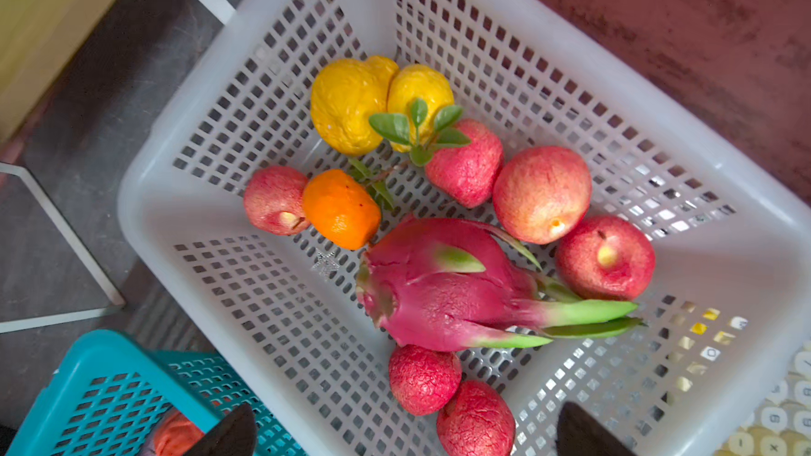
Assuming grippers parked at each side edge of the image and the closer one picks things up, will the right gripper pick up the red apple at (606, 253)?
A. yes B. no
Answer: A.
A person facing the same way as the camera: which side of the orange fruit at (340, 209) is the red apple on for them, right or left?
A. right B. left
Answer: A.
